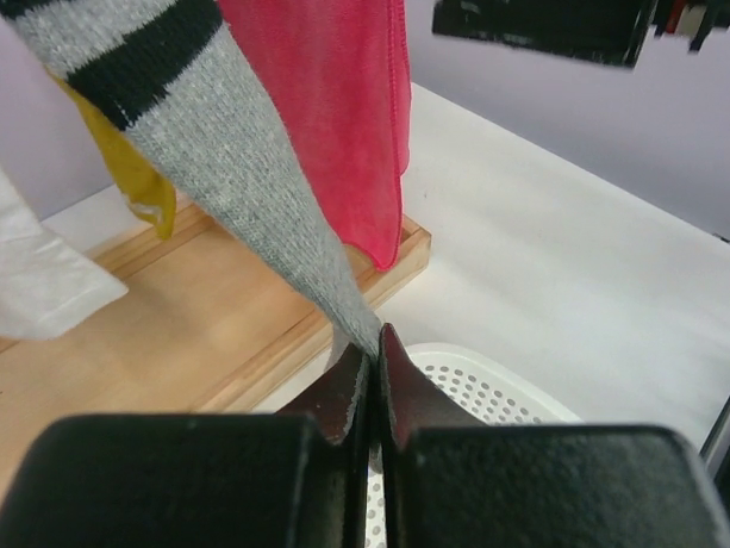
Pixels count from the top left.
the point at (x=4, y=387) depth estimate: 443 mm
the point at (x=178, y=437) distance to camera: 34 mm
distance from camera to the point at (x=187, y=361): 458 mm
